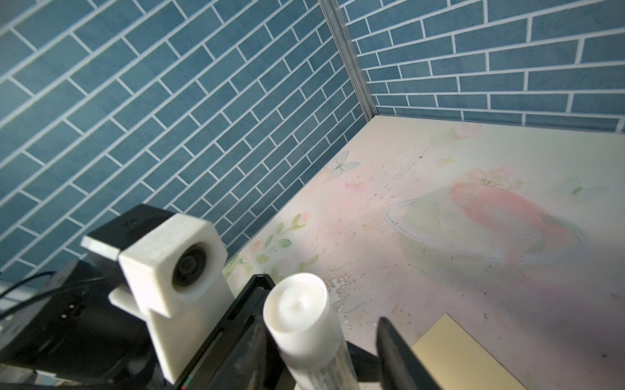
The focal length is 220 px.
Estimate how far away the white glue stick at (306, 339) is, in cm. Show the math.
Real size ≈ 2.2 cm
Opposite edges: (280, 350), (340, 326)
Size in pixels = √((340 − 280)² + (350 − 326)²) = 65 px
Distance from the camera = focal length × real size / size in pixels = 220 × 2.2 / 65 = 7.4 cm
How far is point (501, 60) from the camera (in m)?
0.41
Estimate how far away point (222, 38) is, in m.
0.53
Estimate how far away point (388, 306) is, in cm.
35.3
